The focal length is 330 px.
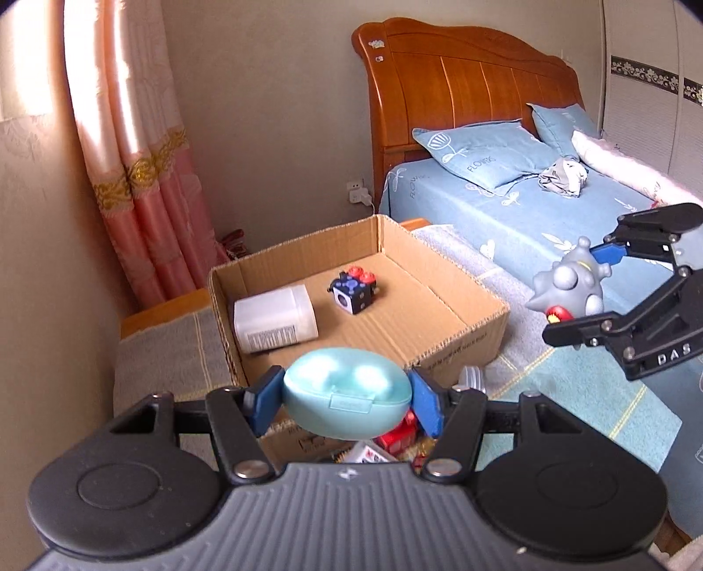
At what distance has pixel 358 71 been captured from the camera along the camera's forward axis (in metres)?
1.110

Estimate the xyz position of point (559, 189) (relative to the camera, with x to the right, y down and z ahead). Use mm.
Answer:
(757, -380, 948)

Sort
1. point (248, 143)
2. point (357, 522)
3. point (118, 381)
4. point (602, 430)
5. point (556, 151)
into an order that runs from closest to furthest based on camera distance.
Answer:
1. point (357, 522)
2. point (602, 430)
3. point (118, 381)
4. point (248, 143)
5. point (556, 151)

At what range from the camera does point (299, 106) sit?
110.6 centimetres

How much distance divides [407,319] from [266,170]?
3.428 feet

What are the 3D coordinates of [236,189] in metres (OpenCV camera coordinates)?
(-0.430, -0.409, 1.172)

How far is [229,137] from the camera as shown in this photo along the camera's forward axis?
105.0cm

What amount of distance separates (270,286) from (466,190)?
0.811 meters

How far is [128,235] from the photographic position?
1.519 ft

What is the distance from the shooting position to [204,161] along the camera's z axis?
3.463 feet

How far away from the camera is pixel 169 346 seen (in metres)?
0.373

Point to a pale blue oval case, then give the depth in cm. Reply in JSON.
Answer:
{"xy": [347, 395], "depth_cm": 12.8}

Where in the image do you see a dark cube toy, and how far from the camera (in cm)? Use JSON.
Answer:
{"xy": [354, 292], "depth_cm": 37.5}

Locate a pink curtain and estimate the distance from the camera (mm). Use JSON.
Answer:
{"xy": [145, 197], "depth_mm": 455}

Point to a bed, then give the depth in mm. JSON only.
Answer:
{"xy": [527, 219], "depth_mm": 812}

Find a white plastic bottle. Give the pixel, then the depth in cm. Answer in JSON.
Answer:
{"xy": [275, 325], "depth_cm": 32.4}

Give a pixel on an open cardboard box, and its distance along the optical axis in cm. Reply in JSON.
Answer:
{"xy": [462, 347], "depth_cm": 26.8}

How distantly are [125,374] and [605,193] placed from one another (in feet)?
5.126

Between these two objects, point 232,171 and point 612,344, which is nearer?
point 612,344

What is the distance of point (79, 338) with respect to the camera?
1.034ft

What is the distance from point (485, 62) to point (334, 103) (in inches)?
31.74

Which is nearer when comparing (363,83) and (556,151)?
(363,83)

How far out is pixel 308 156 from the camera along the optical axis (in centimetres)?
124.0
